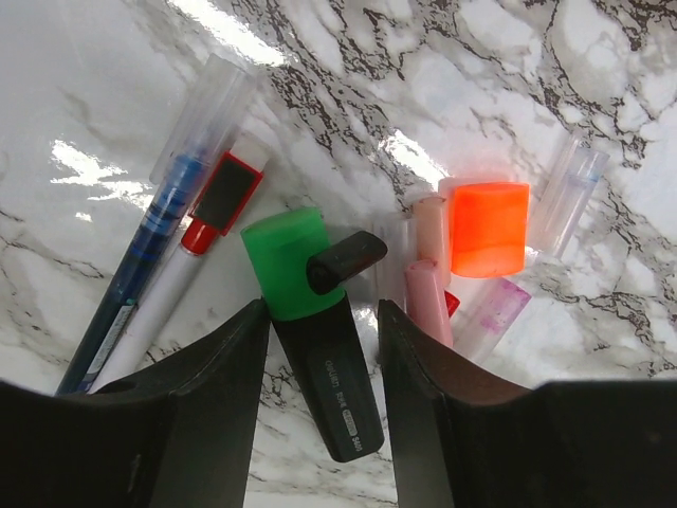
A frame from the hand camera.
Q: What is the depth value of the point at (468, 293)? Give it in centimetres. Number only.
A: 16.3
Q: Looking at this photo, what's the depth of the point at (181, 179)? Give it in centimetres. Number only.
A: 12.5
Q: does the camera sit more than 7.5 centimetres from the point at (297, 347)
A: Yep.
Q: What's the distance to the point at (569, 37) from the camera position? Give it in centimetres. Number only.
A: 13.5
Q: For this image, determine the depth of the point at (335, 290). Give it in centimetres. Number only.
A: 13.6
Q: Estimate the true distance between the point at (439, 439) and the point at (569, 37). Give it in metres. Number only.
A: 0.140
